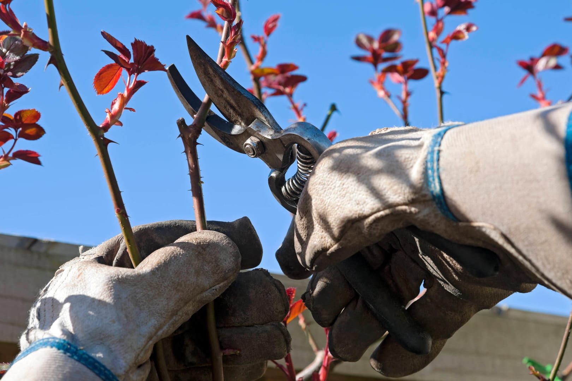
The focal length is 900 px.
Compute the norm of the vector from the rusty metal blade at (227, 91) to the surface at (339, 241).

12.1cm

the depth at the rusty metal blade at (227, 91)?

50.2cm

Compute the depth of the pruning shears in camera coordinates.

50.0cm

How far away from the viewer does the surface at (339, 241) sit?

43.1cm

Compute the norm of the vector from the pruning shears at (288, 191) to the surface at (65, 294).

13.7cm

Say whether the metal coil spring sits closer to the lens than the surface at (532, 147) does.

No

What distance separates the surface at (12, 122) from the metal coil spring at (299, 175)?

15.3cm

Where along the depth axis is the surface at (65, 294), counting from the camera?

42.9cm

